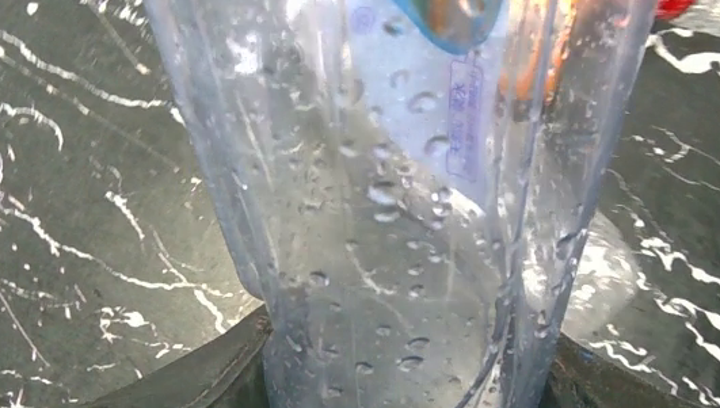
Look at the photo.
From the lens, point (35,392) is about 10.0 inches away.
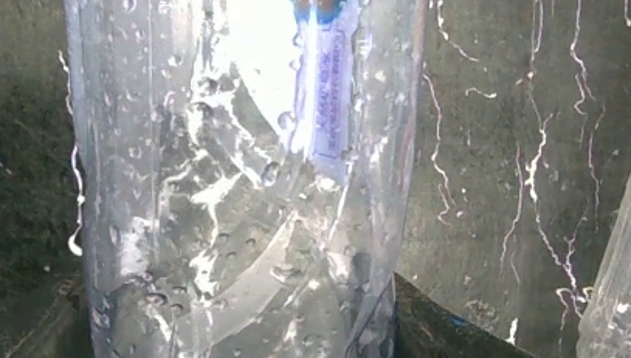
From the lens, point (286,65) is about 3.7 inches away.
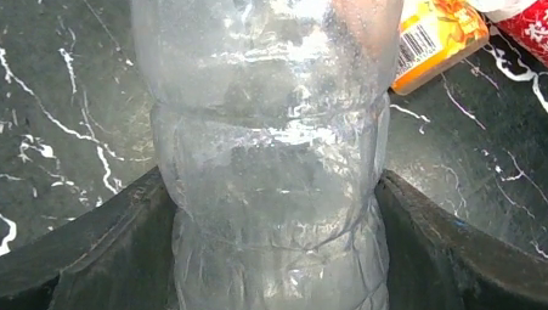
From the lens, point (427,178) is about 13.2 inches away.
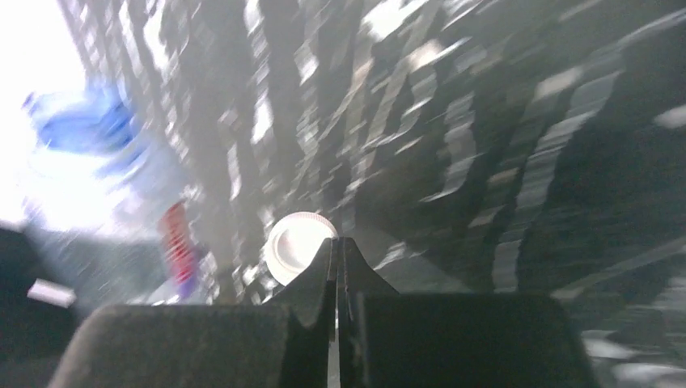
From the lens, point (365,162) is about 5.8 inches away.
